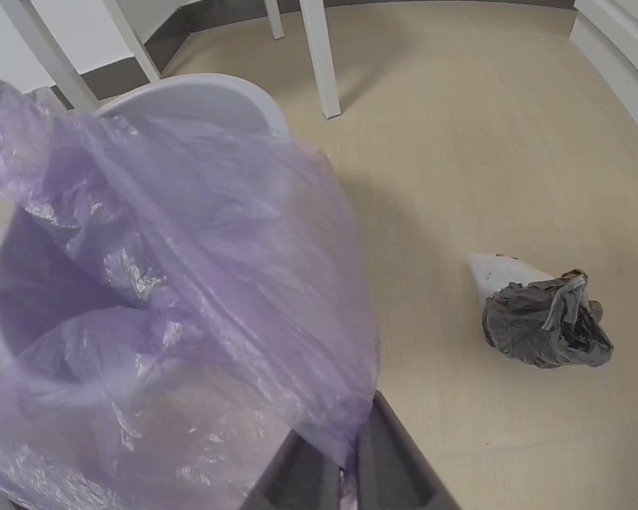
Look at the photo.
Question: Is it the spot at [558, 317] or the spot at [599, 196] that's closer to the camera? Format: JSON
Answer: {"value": "spot at [558, 317]"}

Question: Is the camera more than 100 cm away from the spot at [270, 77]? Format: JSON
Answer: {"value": false}

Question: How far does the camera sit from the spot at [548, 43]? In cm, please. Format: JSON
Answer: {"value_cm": 52.1}

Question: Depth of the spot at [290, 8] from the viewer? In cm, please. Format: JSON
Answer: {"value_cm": 73.0}

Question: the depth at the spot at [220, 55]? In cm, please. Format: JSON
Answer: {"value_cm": 69.1}

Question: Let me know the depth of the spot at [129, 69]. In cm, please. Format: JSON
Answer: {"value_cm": 63.6}

